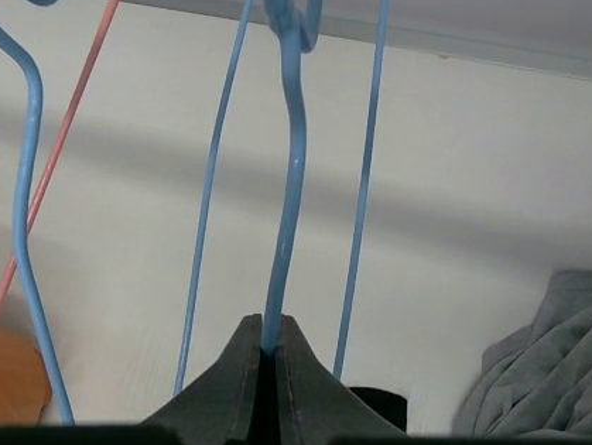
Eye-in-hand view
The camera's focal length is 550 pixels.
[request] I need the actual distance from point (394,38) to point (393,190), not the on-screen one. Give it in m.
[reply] 0.172 m
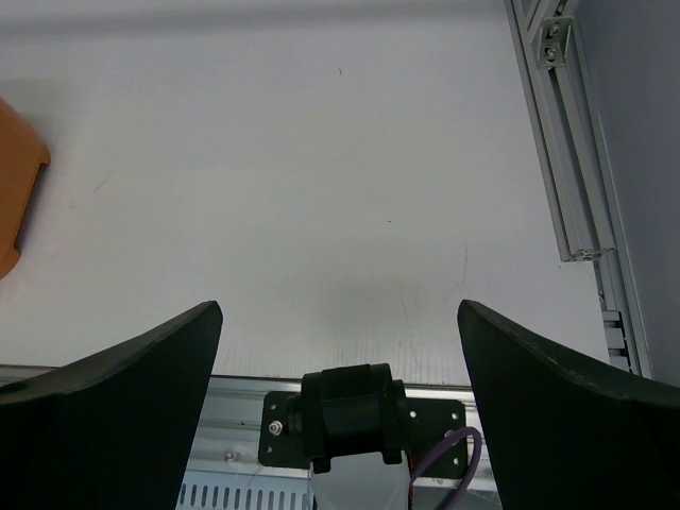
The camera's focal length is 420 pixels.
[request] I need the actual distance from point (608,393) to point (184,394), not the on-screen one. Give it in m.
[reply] 0.102 m
